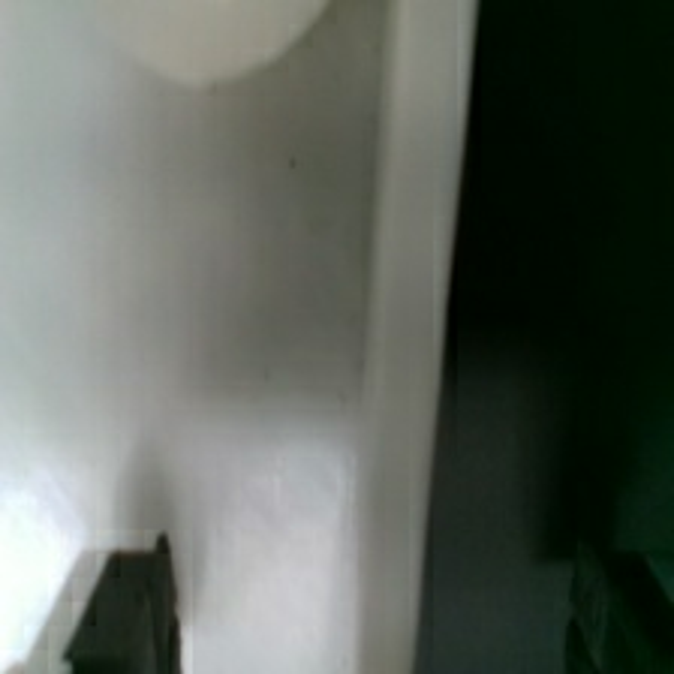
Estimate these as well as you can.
| the spot at pixel (528, 546) range from camera (cm) | 10.4 |
| the spot at pixel (49, 194) depth (cm) | 8.7 |
| estimated depth of the spot at pixel (10, 443) (cm) | 9.7 |
| the spot at pixel (491, 531) depth (from camera) (cm) | 10.4 |
| measured depth of the spot at pixel (79, 290) (cm) | 9.1 |
| depth at the spot at pixel (82, 293) (cm) | 9.1 |
| estimated depth of the spot at pixel (58, 142) (cm) | 8.5 |
